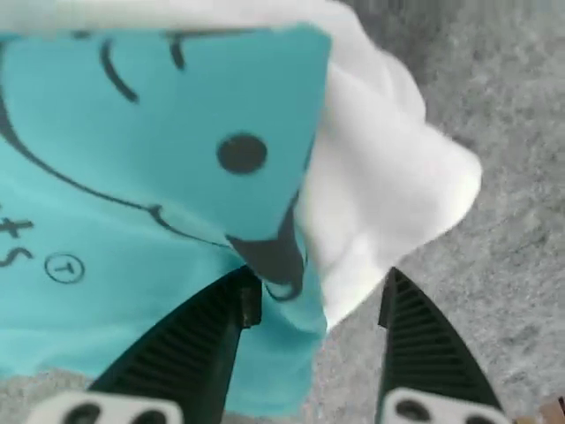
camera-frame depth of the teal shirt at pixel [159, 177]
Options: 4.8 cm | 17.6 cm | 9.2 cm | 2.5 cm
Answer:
9.2 cm
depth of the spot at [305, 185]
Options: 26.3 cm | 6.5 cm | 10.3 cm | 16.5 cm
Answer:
10.3 cm
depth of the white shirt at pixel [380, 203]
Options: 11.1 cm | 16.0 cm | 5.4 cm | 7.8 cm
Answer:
11.1 cm
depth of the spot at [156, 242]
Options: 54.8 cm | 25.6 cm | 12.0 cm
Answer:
12.0 cm
